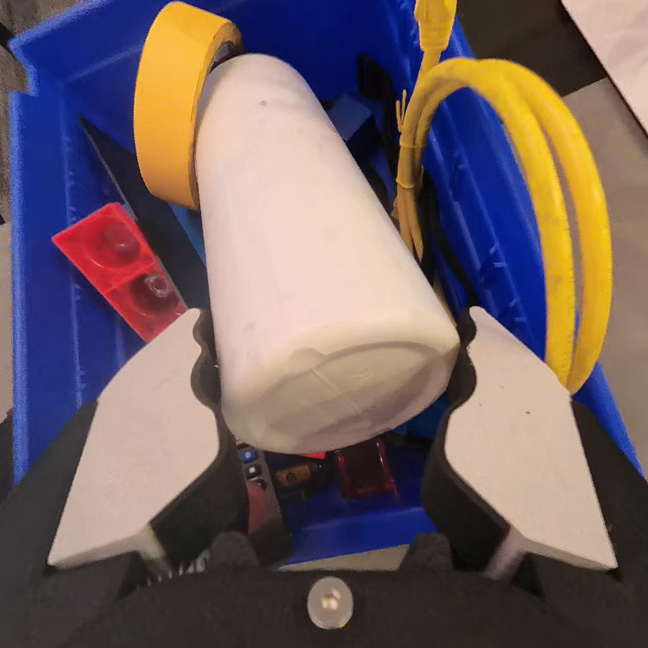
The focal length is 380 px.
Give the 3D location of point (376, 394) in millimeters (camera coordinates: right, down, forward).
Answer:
(15, 21, 109)

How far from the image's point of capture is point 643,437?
0.18 metres

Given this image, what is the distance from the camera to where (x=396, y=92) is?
0.775 ft

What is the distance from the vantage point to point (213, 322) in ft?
0.39

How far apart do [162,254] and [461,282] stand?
6.10 inches

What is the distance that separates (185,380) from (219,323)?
0.083 feet

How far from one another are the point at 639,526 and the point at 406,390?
60mm

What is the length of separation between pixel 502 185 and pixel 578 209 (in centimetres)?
5.2

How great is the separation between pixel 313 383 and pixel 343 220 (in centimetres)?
4.9

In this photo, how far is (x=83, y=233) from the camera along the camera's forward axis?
18.4 centimetres

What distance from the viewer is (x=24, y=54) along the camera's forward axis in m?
0.22

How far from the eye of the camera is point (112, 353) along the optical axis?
208mm

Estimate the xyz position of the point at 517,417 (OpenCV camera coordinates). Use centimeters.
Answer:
(4.2, 2.0, 8.0)

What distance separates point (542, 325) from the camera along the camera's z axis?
0.13 m

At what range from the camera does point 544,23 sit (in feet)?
0.83

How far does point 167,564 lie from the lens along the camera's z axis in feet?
0.21

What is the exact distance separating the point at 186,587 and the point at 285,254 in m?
0.08

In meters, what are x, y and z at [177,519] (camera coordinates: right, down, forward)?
(-0.025, 0.033, 0.063)
